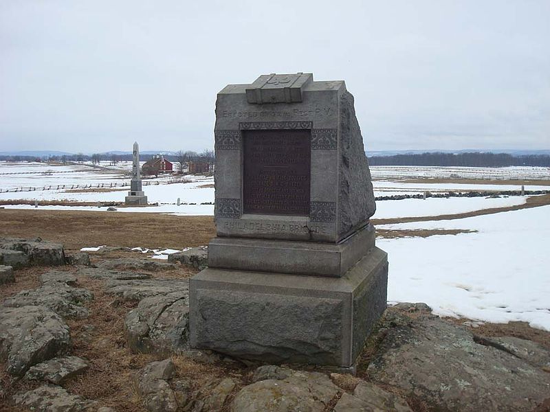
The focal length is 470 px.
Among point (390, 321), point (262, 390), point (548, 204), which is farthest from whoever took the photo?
point (548, 204)

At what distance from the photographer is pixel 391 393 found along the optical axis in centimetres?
394

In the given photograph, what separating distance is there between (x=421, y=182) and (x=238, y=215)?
6210 centimetres

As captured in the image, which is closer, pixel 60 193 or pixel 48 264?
pixel 48 264

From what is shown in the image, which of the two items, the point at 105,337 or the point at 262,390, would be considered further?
the point at 105,337

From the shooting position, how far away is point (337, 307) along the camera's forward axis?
13.9ft

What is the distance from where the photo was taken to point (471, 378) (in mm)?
4055

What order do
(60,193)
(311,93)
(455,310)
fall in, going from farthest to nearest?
(60,193) → (455,310) → (311,93)

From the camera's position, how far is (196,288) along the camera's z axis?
4.68m

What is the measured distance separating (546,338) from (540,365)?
1.78 m

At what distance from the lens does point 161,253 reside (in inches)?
471

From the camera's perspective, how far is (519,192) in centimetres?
3672

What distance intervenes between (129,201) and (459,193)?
23894 mm

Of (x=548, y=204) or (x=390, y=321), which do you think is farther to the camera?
(x=548, y=204)

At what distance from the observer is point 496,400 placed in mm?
3850

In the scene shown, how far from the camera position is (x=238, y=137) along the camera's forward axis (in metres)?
4.72

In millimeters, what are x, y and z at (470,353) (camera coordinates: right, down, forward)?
(1881, 1418, 4523)

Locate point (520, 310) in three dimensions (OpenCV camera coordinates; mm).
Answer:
(3847, 1630, 7363)

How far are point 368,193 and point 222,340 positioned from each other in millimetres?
2432

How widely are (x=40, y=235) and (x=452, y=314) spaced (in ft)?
40.8

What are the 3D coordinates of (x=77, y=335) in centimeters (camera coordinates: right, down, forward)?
(-207, 136, 493)

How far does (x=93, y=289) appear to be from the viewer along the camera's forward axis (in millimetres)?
6785

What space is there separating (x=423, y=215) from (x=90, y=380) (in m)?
21.6
